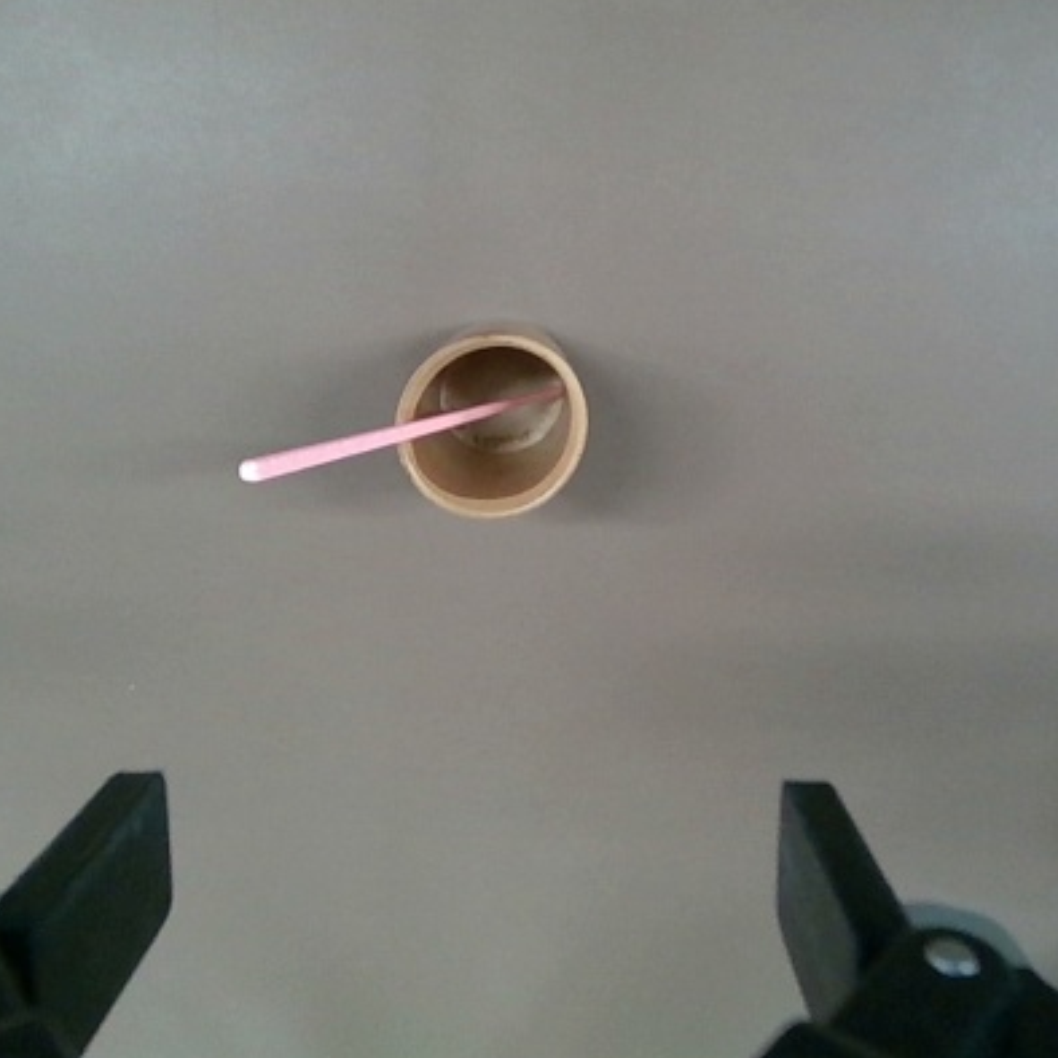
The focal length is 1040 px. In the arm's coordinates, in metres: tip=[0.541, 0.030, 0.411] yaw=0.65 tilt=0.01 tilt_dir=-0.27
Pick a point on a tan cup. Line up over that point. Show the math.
Tan cup: at (482, 476)
Where the gripper would land: (521, 448)
Gap right in the picture: about -0.018 m
Gap up in the picture: about -0.007 m
Picture right, in the arm's axes = (cos(yaw), sin(yaw)) = (cos(0.65), sin(0.65)) = (0.796, 0.605)
Picture up, in the arm's axes = (-sin(yaw), cos(yaw)) = (-0.605, 0.796)
Move = gap right * picture right + gap up * picture up = -0.018 * (0.796, 0.605) + (-0.007) * (-0.605, 0.796) = (-0.010, -0.016) m
Goal = tip + move = (0.541, 0.030) + (-0.010, -0.016) = (0.531, 0.014) m
Length of the move = sqrt((-0.010)^2 + (-0.016)^2) = 0.019 m
Lined up to begin with (within 0.02 m)? 0.019 < 0.02, so yes
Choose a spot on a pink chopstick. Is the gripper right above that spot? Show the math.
Pink chopstick: at (296, 460)
Where the gripper would land: (521, 448)
Gap right in the picture: about -0.079 m
Gap up in the picture: about 0.021 m
Picture right, in the arm's axes = (cos(yaw), sin(yaw)) = (cos(0.65), sin(0.65)) = (0.796, 0.605)
Picture up, in the arm's axes = (-sin(yaw), cos(yaw)) = (-0.605, 0.796)
Move = gap right * picture right + gap up * picture up = -0.079 * (0.796, 0.605) + 0.021 * (-0.605, 0.796) = (-0.076, -0.031) m
Goal = tip + move = (0.541, 0.030) + (-0.076, -0.031) = (0.465, -0.001) m
Length of the move = sqrt((-0.076)^2 + (-0.031)^2) = 0.082 m
Lined up (within 0.02 m)? 0.082 >= 0.02, so no
